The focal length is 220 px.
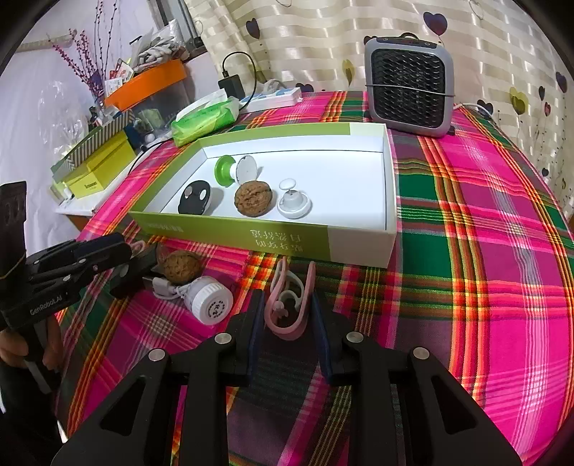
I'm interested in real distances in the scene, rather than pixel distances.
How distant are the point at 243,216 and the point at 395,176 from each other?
0.15 m

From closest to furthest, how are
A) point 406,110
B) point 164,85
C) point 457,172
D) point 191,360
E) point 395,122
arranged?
point 191,360, point 457,172, point 406,110, point 395,122, point 164,85

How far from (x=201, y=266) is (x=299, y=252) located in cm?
7.7

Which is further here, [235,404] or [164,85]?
[164,85]

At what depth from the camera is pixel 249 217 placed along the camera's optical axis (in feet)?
0.60

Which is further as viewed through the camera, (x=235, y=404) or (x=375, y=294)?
(x=375, y=294)

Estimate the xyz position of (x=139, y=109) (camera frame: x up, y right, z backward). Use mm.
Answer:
(381, -428, -455)

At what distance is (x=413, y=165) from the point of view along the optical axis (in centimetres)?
19.0

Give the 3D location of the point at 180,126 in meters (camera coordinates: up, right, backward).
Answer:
(0.231, -0.214, -0.369)

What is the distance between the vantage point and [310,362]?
10.6cm

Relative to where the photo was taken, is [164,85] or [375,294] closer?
[375,294]

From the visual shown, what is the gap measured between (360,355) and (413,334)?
59mm

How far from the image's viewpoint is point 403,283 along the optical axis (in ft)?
0.40

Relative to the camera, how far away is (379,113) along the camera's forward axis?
23.7 cm

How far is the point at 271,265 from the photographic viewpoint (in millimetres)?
153

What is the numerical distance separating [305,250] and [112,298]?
0.642 ft

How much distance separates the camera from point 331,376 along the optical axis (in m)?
0.06

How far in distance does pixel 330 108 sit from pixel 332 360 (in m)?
0.39

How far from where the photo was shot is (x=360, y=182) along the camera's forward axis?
0.19m

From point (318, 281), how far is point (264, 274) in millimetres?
37

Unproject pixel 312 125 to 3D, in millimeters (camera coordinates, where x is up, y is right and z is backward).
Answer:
(123, 28, -213)

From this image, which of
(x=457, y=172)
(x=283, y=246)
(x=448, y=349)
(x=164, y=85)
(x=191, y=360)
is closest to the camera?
(x=191, y=360)

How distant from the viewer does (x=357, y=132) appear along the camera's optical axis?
201 mm
